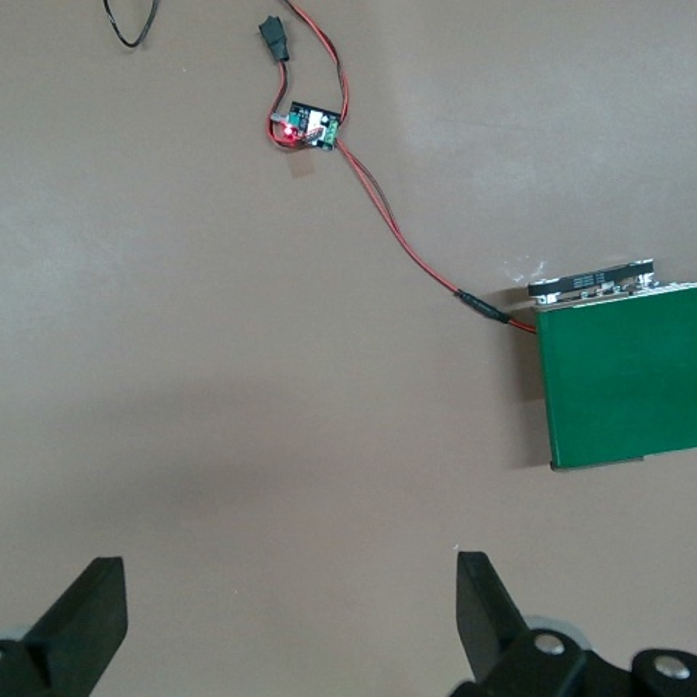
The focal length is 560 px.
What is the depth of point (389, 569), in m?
0.620
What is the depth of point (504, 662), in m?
0.103
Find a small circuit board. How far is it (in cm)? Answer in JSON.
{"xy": [311, 124], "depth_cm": 53.4}
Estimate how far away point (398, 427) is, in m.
0.592
